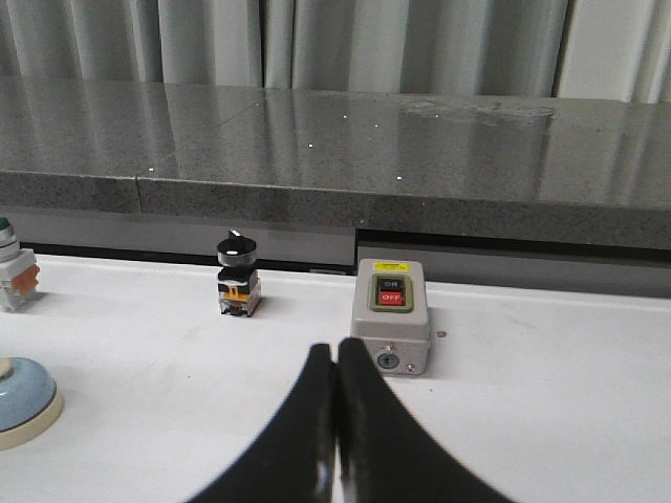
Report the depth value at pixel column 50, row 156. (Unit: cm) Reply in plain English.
Roughly 58.2 cm from the viewpoint.
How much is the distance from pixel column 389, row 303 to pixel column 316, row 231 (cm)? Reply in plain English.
Around 16.5 cm, point to point.
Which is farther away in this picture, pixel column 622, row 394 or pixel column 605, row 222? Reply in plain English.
Farther: pixel column 605, row 222
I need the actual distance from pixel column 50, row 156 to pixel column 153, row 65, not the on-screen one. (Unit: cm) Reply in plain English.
approx 63.2 cm
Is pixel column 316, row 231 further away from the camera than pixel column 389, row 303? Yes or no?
Yes.
